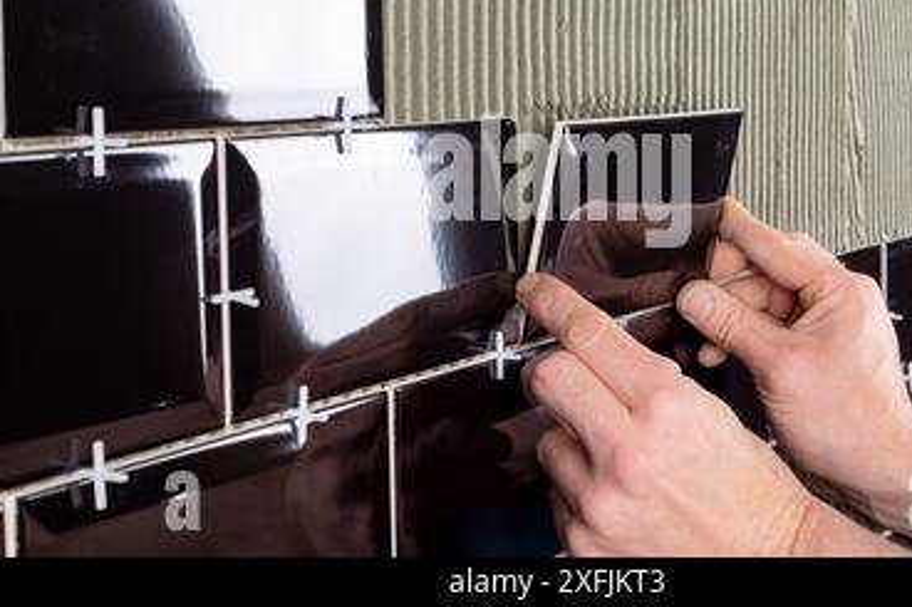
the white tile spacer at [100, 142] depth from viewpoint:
59.4 cm
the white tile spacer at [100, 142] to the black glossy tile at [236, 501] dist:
13.7 cm
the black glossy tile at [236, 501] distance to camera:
64.8 cm
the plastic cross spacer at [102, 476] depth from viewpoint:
60.4 cm
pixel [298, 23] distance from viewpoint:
65.1 cm
